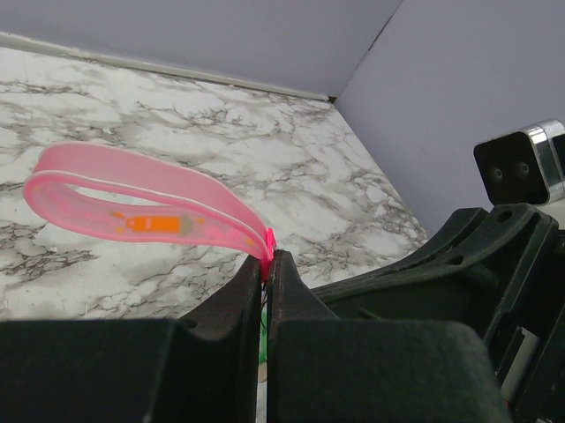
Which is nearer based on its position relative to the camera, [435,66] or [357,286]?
[357,286]

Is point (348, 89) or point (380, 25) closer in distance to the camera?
point (380, 25)

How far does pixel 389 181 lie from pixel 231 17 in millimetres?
452

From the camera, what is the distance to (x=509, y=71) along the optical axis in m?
0.572

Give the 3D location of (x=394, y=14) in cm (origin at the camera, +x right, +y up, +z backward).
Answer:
(23.0, 42.8, -72.6)

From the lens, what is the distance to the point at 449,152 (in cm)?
65.8

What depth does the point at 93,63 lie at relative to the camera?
508 mm

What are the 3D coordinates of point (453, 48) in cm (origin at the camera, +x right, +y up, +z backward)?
(31.2, 31.2, -63.9)

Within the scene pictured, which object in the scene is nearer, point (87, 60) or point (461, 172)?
point (87, 60)

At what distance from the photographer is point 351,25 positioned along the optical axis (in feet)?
2.321

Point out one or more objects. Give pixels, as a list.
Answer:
- translucent pink strip (159,211)

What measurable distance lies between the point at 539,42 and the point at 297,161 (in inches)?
16.64

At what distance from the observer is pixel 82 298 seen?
0.305 meters

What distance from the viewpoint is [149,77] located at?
1.806 ft

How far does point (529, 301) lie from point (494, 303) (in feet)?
0.059

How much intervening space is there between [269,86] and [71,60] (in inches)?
14.26

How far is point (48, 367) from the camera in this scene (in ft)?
0.100

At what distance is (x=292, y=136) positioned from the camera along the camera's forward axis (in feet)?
2.109
